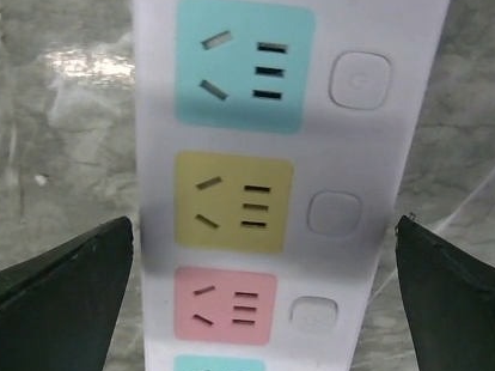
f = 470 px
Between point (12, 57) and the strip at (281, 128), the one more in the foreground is the strip at (281, 128).
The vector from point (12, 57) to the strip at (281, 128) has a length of 9 centimeters.
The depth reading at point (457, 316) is 10 centimeters.
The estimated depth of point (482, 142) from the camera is 16 centimeters.
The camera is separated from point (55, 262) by 11 centimeters.
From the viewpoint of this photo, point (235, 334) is 17 centimeters away.
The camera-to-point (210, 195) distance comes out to 14 centimeters.
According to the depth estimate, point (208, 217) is 14 centimeters from the camera.
